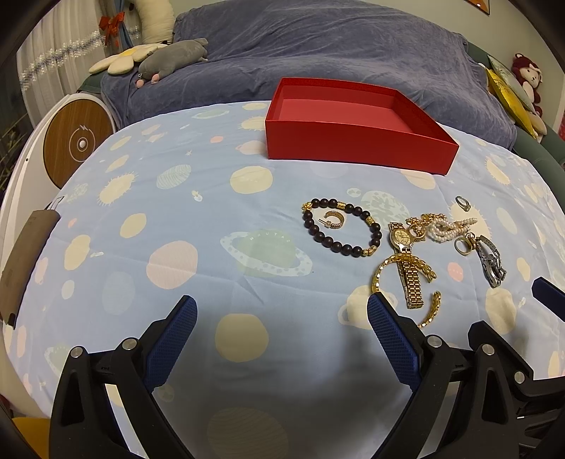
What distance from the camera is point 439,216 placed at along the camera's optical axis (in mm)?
186

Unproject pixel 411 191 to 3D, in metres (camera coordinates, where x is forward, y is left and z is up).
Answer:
(0.207, -0.140, 0.050)

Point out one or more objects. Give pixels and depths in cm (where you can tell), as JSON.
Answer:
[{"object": "light blue planet-print cloth", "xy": [176, 218], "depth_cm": 19.2}, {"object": "gold watch", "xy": [414, 288], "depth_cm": 14.0}, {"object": "dark bead bracelet", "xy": [341, 228]}, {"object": "silver ring", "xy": [463, 204]}, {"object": "empty red box", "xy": [353, 141], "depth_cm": 21.4}, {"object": "silver watch", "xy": [491, 259]}]

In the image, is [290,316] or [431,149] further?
[431,149]

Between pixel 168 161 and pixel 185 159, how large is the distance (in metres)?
0.03

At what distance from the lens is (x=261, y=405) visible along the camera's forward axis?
101 mm

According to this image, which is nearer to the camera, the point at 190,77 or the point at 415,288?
the point at 415,288

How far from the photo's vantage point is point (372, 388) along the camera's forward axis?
103mm

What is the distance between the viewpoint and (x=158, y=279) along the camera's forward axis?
0.15 meters

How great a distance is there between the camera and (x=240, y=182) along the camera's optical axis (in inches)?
8.64

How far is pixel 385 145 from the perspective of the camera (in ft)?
0.69

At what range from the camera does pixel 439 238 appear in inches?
6.49

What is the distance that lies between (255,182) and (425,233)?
17.5 centimetres

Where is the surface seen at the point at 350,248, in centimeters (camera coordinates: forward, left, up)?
(16.1, -5.1, -0.8)

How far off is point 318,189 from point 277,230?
0.211 feet

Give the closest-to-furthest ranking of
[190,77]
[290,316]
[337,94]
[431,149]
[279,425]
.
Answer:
[279,425] < [290,316] < [431,149] < [337,94] < [190,77]

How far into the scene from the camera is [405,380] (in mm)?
63

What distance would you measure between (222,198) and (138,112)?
1.03m
